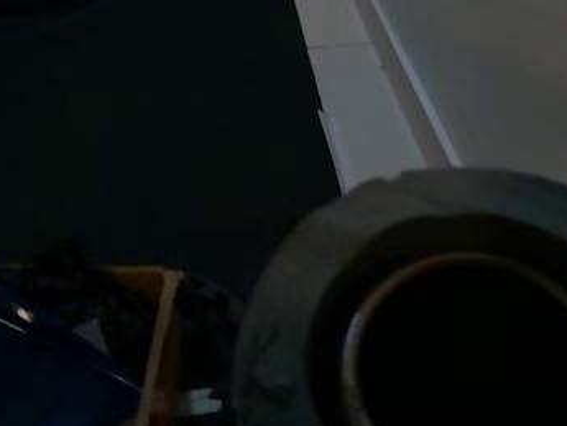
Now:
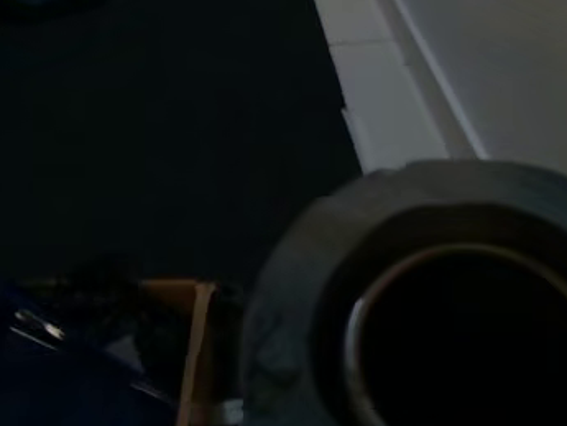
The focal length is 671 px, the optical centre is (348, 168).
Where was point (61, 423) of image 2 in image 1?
[23, 403]
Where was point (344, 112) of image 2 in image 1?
[319, 113]
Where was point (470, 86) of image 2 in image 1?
[443, 89]
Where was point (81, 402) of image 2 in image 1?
[44, 382]
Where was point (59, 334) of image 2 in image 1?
[25, 314]
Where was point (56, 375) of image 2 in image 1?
[20, 356]
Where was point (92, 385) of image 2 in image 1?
[56, 366]
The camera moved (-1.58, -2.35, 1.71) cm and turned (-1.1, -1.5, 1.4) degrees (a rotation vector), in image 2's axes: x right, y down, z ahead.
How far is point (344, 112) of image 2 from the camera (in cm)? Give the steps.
Match in image 1: (319, 113)
Lens distortion: small
Corrected for the turn = (319, 113) rotated by (1.1, 1.5, -1.4) degrees = (335, 101)
Parallax in y = 101 - 112 = -11 px
Pixels from centre = 101 - 168 = -67 px
Depth = (focal length × move down - pixels from centre × move ahead) / parallax = (671 × (-2.35) - (-67) × 1.71) / (-11) = (-1576.85 - (-114.57)) / (-11) = -1462.28 / (-11) = 132.9 cm
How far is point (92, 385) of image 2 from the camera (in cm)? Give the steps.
Match in image 1: (56, 366)
Lens distortion: small
Corrected for the turn = (56, 366) rotated by (1.1, 1.5, -1.4) degrees = (83, 357)
Parallax in y = 357 - 385 = -28 px
Pixels from centre = 357 - 168 = 189 px
Depth = (focal length × move down - pixels from centre × move ahead) / parallax = (671 × (-2.35) - 189 × 1.71) / (-28) = (-1576.85 - 323.19) / (-28) = -1900.04 / (-28) = 67.9 cm
